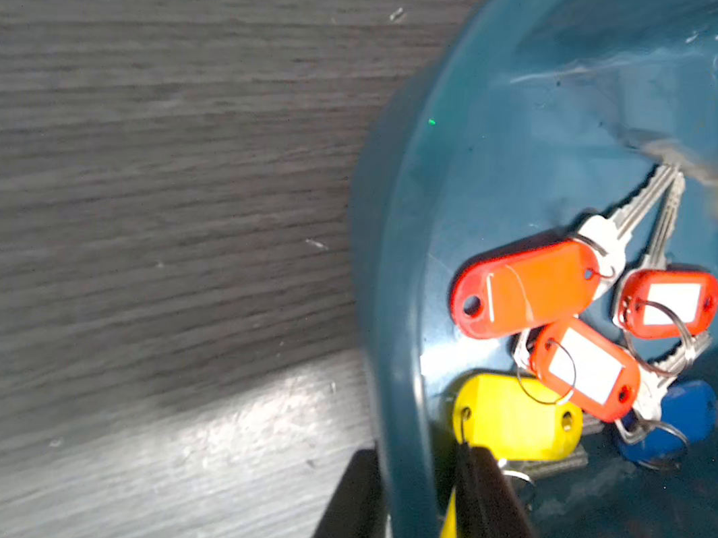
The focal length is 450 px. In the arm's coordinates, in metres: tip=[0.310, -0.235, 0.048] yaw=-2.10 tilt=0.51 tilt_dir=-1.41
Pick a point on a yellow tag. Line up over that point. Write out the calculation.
Yellow tag: at (499, 419)
Spot straight below the gripper: (363, 404)
Error right in the image ≈ 0.036 m
Error up in the image ≈ -0.006 m
Image right, in the arm's axes = (cos(yaw), sin(yaw)) = (cos(-2.10), sin(-2.10)) = (-0.505, -0.863)
Image up, in the arm's axes = (-sin(yaw), cos(yaw)) = (0.863, -0.505)
Move = error right × image right + error up × image up = 0.036 × (-0.505, -0.863) + (-0.006) × (0.863, -0.505) = (-0.023, -0.028) m
Target = tip + move = (0.310, -0.235) + (-0.023, -0.028) = (0.287, -0.263) m
Distance to move = √((-0.023)² + (-0.028)²) = 0.036 m
Already lined up (within 0.02 m)? 0.036 ≥ 0.02, so no
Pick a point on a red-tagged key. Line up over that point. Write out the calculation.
Red-tagged key: at (526, 290)
Spot straight below the gripper: (363, 404)
Error right in the image ≈ 0.043 m
Error up in the image ≈ 0.029 m
Image right, in the arm's axes = (cos(yaw), sin(yaw)) = (cos(-2.10), sin(-2.10)) = (-0.505, -0.863)
Image up, in the arm's axes = (-sin(yaw), cos(yaw)) = (0.863, -0.505)
Move = error right × image right + error up × image up = 0.043 × (-0.505, -0.863) + 0.029 × (0.863, -0.505) = (0.003, -0.052) m
Target = tip + move = (0.310, -0.235) + (0.003, -0.052) = (0.313, -0.287) m
Distance to move = √(0.003² + (-0.052)²) = 0.052 m
Already lined up (within 0.02 m)? 0.052 ≥ 0.02, so no
